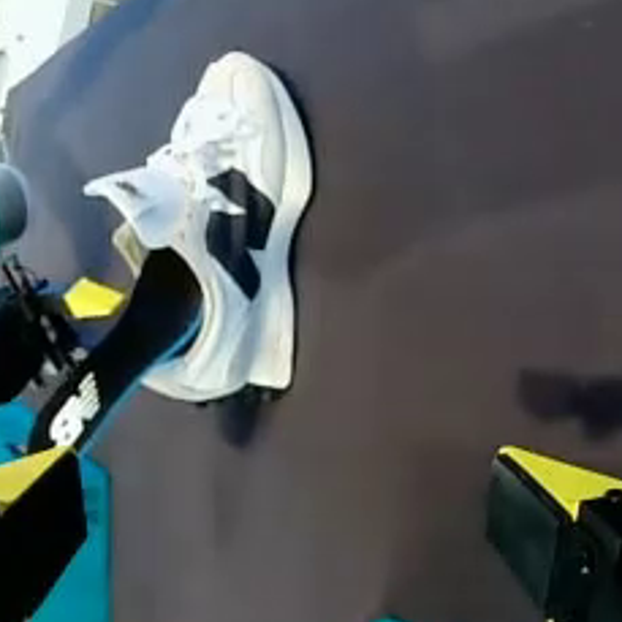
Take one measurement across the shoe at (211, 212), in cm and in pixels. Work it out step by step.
True size ~ 22.6 cm
Endpoints: (180, 112), (265, 387)
Size in the image = sqrt((265 - 180)**2 + (387 - 112)**2) = 288 px
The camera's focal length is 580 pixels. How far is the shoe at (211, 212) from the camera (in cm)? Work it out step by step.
Distance = focal length * true size / size in the image = 580 * 22.6 / 288 = 45.5 cm
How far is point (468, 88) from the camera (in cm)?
36.5
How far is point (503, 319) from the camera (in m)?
0.330
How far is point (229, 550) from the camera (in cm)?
47.3
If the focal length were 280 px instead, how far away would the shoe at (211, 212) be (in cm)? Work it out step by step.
Distance = focal length * true size / size in the image = 280 * 22.6 / 288 = 22.0 cm
